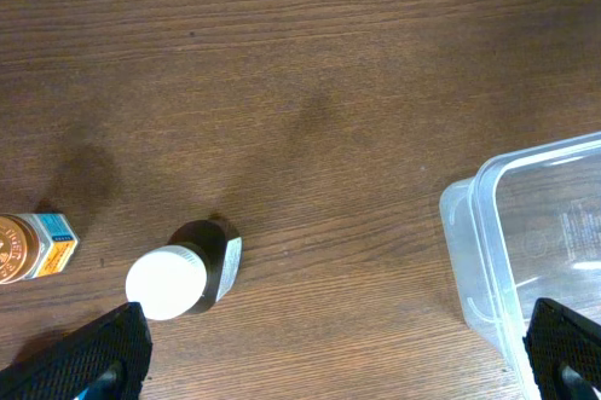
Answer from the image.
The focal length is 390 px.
Prompt: which one closer to gripper, the gold-capped bottle at (10,249) or the white cap at (185,276)? Tell me briefly.
Response: Nearer: the white cap

